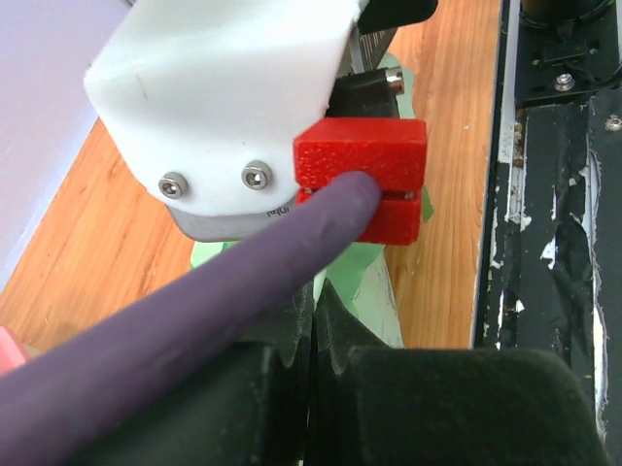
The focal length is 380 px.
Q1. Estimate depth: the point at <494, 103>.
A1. About 327 millimetres.

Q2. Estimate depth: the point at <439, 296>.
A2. About 277 millimetres.

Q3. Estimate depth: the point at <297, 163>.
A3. About 57 millimetres.

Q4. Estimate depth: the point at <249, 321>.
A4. About 38 millimetres.

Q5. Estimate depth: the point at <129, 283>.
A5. About 457 millimetres.

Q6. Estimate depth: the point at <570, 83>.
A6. About 293 millimetres.

